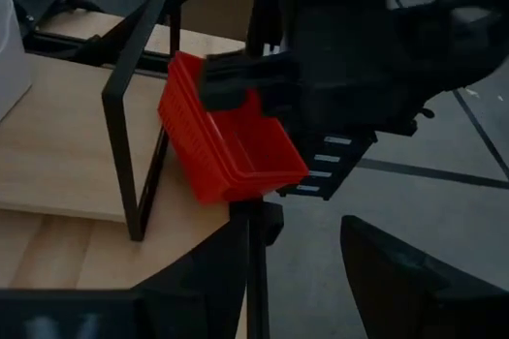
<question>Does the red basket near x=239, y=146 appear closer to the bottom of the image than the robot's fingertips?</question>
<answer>No</answer>
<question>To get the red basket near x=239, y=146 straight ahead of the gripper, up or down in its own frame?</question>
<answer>Down</answer>
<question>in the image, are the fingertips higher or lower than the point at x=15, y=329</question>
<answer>Higher</answer>
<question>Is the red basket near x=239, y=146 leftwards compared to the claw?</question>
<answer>Yes</answer>
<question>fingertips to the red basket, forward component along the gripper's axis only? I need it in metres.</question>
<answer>About 0.288 m</answer>
